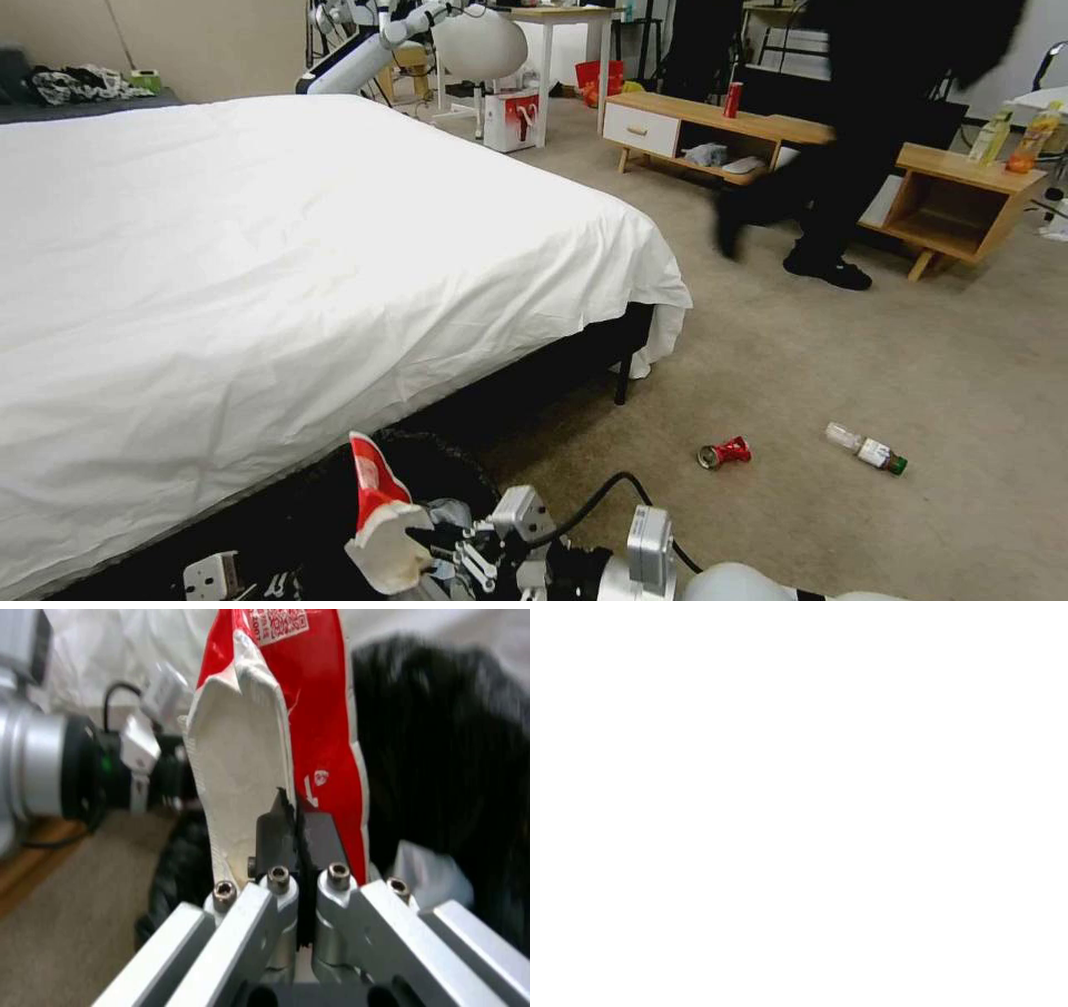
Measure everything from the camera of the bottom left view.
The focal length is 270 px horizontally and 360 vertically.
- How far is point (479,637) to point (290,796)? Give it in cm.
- Approximately 26.1 centimetres.
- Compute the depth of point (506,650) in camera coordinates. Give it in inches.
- That's 10.0 inches.
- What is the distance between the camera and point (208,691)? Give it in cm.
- Depth: 13.5 centimetres.
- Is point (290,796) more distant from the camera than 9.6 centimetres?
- yes
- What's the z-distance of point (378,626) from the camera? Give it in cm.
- The depth is 29.6 centimetres.
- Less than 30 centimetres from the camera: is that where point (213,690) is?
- yes
